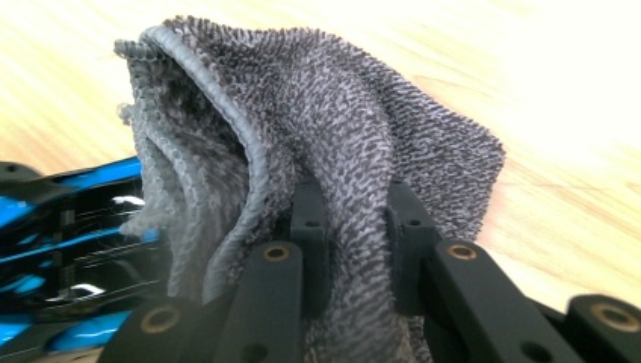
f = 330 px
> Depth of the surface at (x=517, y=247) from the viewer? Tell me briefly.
130 mm.
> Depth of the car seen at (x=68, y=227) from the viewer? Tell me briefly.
104 mm.
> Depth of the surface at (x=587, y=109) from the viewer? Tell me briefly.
150 mm.
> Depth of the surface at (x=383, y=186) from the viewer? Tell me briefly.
84 mm.
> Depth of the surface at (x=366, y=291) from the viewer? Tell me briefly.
73 mm.
